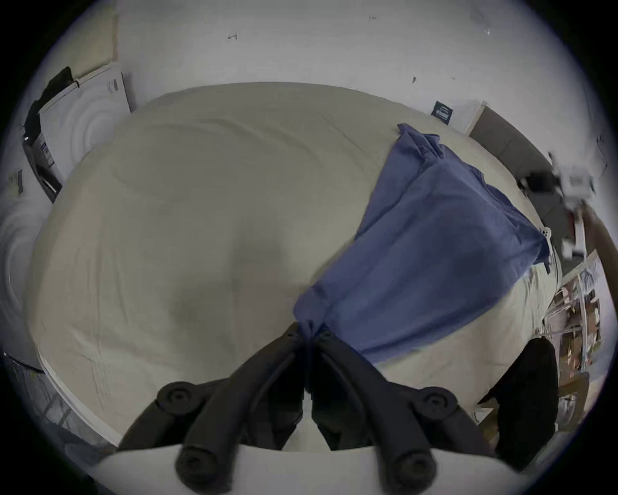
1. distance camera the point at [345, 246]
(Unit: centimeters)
Approximately 17.4 cm
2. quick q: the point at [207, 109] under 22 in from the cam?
Yes
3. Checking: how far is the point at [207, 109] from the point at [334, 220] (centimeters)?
Approximately 45.5 cm
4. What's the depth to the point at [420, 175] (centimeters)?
Approximately 24.7 cm
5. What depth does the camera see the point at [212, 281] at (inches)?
Approximately 5.4 in
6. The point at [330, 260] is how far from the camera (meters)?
Approximately 0.164 m
